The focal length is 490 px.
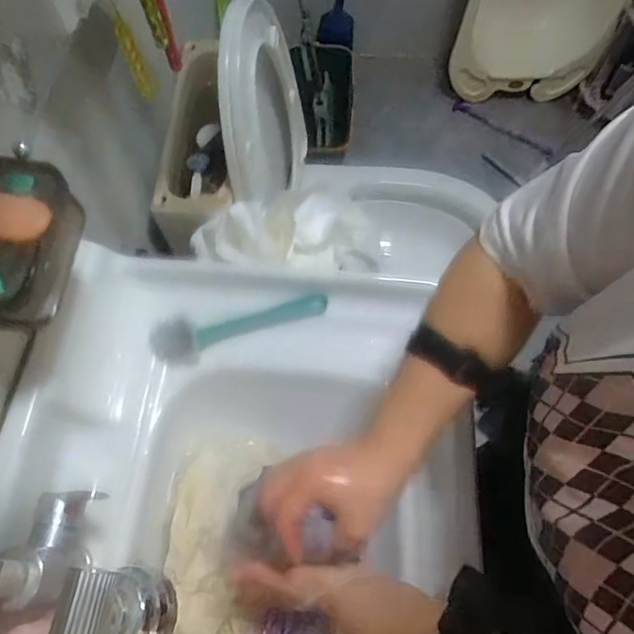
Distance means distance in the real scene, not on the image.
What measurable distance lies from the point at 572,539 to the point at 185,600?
41.5 centimetres

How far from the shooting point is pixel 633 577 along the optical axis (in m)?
0.25

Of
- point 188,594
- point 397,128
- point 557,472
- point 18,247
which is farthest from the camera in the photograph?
point 397,128

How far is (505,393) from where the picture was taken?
19.10 inches

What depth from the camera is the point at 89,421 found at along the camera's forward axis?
544 mm

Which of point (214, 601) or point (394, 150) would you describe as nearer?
point (214, 601)

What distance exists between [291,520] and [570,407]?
0.709 ft

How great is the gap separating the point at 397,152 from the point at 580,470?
160.6 cm

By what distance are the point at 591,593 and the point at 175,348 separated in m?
0.45

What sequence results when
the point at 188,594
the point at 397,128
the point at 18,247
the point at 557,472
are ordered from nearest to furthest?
1. the point at 557,472
2. the point at 18,247
3. the point at 188,594
4. the point at 397,128

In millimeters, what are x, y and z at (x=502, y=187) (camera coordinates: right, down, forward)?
(632, -444, 1699)

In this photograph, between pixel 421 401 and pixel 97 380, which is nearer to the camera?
pixel 421 401

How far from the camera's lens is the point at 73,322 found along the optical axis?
0.55m

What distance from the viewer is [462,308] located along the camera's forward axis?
39.2 cm

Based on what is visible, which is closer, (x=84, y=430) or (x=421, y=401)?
(x=421, y=401)

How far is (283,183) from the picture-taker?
1122 mm

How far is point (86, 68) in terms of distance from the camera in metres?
0.58

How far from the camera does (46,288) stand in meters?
0.40

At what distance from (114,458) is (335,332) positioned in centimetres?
29.3

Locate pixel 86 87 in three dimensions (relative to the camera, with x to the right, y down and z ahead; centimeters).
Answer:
(-28.1, -27.9, 59.0)

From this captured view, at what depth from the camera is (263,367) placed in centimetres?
60.5

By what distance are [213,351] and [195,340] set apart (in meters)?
0.03

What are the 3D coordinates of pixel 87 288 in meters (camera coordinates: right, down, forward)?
(-0.265, -0.034, 0.563)
